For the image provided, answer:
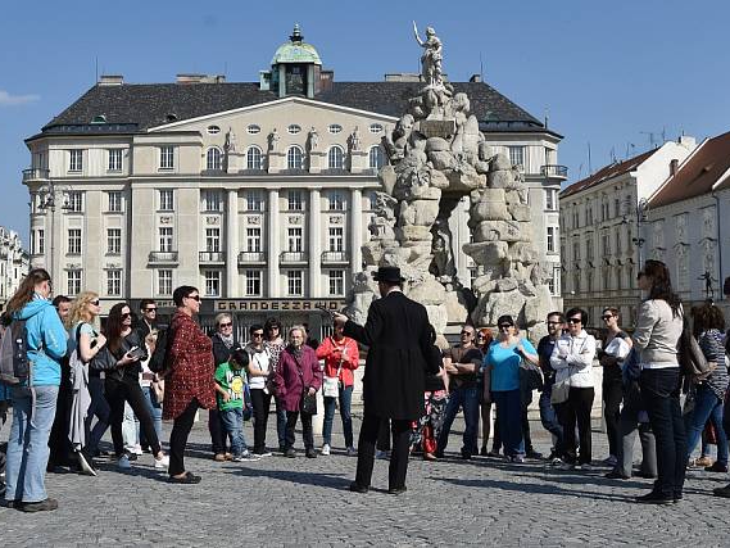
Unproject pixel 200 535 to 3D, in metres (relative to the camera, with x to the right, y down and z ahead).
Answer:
(-1.18, 1.88, 6.60)

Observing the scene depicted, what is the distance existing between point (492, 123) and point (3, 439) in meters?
58.3

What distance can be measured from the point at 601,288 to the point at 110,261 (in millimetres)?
37384

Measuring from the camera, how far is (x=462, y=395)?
36.9 feet

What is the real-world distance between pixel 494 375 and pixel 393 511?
3.67 m

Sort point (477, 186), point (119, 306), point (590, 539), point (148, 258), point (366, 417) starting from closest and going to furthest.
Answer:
point (590, 539) → point (366, 417) → point (119, 306) → point (477, 186) → point (148, 258)

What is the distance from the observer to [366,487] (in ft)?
27.5

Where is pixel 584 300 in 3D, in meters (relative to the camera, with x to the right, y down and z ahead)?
(17.71, 2.18, 76.02)

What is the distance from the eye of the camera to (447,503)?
7941mm

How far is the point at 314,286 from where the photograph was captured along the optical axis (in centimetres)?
6509

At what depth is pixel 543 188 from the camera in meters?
67.3

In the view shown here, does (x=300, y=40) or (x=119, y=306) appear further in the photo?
(x=300, y=40)

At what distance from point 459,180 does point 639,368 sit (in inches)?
438

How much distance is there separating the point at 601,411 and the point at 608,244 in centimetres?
5865

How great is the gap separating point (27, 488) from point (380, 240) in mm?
11924

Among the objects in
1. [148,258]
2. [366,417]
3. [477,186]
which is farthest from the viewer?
[148,258]

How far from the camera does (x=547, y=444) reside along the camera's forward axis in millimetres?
12511

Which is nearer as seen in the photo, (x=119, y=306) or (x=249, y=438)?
(x=119, y=306)

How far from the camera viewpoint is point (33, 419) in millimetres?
7449

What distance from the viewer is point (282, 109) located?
66.6 meters

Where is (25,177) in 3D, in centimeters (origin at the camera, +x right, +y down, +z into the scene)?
(-2522, -715, 6747)

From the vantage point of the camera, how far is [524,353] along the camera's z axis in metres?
10.9
